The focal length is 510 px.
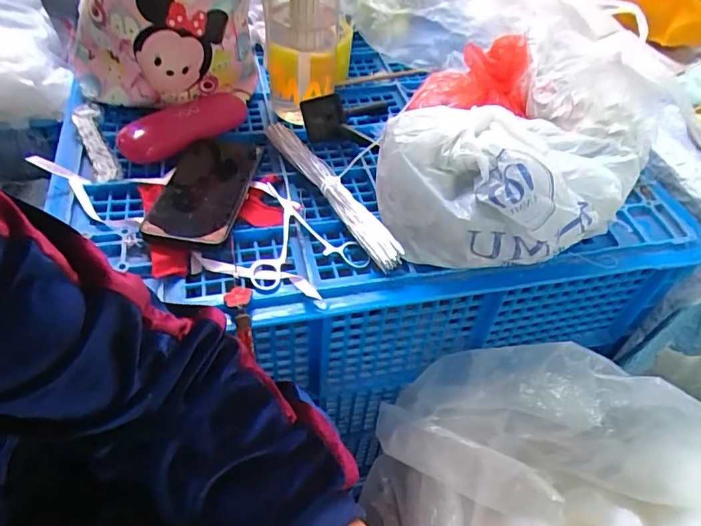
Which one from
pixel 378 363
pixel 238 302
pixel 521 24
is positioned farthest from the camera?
pixel 521 24

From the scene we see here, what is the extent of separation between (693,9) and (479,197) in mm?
633

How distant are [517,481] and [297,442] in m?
0.27

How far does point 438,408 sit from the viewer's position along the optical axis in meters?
0.50

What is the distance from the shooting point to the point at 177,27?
52.6cm

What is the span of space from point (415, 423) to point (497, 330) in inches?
5.61

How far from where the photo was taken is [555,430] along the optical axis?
46.9 cm

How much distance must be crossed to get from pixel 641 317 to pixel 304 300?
413mm

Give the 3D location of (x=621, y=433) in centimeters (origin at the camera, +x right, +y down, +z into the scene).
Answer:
(23.9, 15.1, 45.0)

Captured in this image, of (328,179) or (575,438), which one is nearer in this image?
(575,438)

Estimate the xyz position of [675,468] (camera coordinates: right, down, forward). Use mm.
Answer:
(330, 209, 517)

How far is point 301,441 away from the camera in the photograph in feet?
1.04

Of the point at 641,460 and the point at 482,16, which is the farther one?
the point at 482,16

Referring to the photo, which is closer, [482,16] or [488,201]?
[488,201]

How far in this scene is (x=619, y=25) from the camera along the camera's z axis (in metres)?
0.73

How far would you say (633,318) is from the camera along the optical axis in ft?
1.96

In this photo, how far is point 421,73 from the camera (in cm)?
72.0

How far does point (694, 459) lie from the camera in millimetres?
508

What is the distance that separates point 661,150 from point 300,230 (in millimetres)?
466

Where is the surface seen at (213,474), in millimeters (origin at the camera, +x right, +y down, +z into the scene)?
(-82, 127, 306)

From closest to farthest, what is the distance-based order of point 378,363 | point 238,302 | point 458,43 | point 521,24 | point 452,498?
point 238,302 < point 452,498 < point 378,363 < point 521,24 < point 458,43

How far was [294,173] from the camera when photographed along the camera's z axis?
1.827 feet

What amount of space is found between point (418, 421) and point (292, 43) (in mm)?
449
